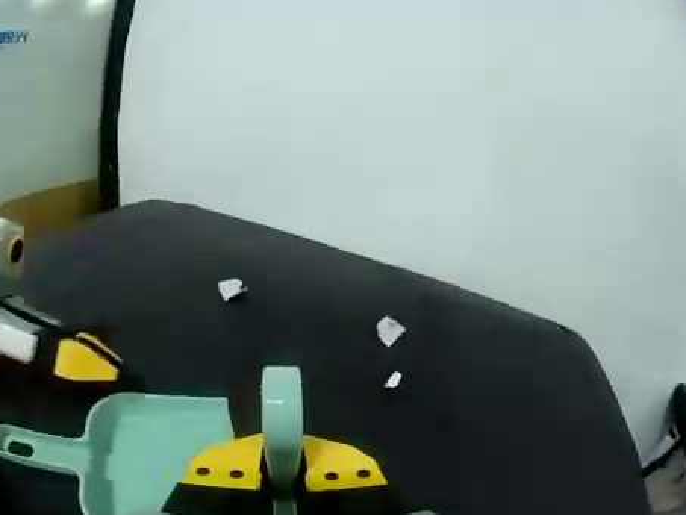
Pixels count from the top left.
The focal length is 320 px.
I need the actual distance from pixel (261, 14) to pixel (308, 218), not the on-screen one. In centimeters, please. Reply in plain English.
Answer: About 51.2 cm apart.
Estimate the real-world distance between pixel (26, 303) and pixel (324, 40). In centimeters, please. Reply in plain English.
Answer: The distance is about 72.1 cm.
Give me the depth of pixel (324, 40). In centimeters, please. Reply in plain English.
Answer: 56.3 cm or so.
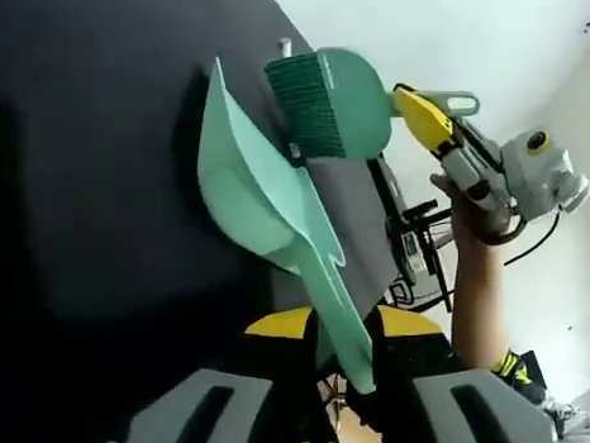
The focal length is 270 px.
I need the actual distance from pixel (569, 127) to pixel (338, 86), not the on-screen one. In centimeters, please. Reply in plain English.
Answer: About 268.2 cm apart.
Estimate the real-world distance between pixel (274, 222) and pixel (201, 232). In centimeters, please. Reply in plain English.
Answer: The distance is about 4.0 cm.
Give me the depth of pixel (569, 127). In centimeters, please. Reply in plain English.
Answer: 130.5 cm or so.
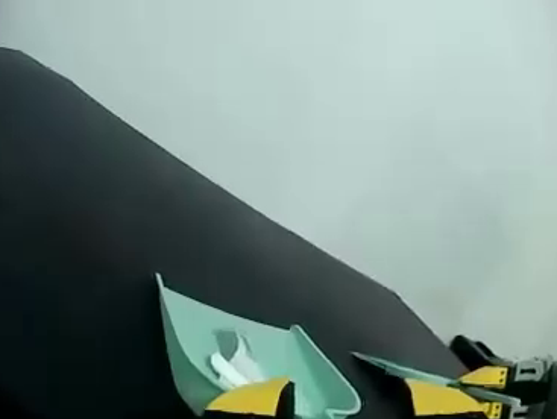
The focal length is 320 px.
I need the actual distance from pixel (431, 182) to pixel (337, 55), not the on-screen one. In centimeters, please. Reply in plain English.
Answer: About 43.2 cm apart.
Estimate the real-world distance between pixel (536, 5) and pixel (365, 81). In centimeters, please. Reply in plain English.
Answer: The distance is about 75.7 cm.
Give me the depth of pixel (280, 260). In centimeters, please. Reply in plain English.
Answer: 48.9 cm or so.
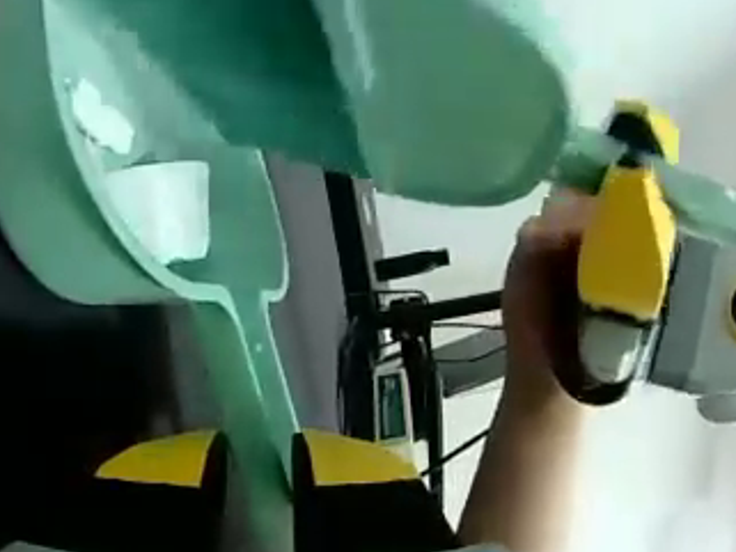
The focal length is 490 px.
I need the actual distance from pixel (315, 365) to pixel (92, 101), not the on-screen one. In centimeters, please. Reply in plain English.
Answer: About 28.3 cm apart.
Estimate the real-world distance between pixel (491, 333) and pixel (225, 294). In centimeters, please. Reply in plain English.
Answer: The distance is about 85.7 cm.
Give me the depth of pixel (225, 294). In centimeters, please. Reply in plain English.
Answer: 10.4 cm or so.
